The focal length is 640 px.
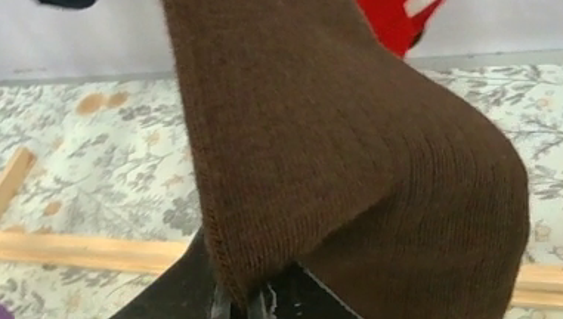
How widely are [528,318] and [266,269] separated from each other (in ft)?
1.298

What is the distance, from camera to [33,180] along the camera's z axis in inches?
28.46

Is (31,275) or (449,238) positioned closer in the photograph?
(449,238)

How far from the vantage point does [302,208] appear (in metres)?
0.106

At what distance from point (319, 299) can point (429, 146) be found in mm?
54

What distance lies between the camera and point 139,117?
737mm

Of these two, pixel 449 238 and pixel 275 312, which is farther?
pixel 449 238

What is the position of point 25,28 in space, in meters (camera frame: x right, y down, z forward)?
(-0.335, -0.171, 0.812)

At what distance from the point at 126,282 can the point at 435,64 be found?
36.4cm

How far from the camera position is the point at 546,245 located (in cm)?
47.7

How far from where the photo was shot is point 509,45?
0.619 meters

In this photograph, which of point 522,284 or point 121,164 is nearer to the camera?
point 522,284

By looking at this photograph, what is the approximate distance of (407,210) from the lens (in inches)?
5.22

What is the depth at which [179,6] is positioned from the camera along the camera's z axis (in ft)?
0.314

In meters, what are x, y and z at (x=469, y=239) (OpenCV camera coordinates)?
(0.042, 0.018, 0.147)

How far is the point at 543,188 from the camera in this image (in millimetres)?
510

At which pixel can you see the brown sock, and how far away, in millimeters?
[308,121], 111 millimeters

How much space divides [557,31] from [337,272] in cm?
55.0
